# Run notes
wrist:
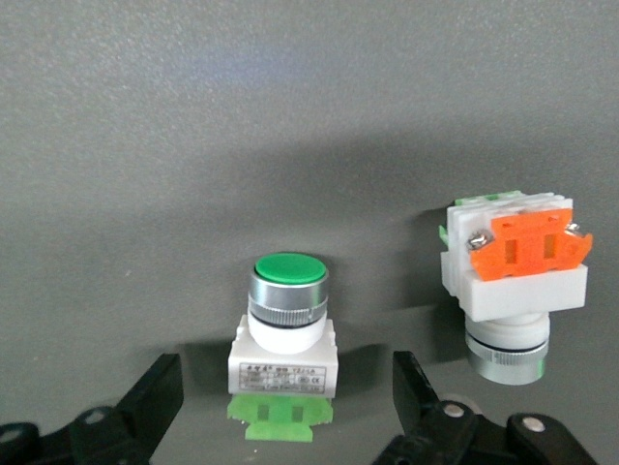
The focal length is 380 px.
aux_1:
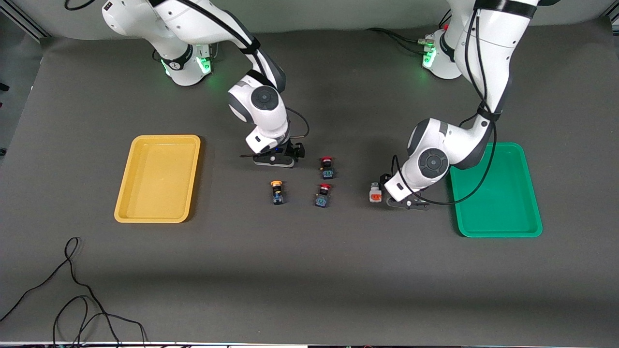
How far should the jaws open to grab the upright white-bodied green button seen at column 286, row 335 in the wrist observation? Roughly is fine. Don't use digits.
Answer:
Thirty-six millimetres.
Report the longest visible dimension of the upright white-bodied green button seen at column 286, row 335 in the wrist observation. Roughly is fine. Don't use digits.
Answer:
Sixty-six millimetres.
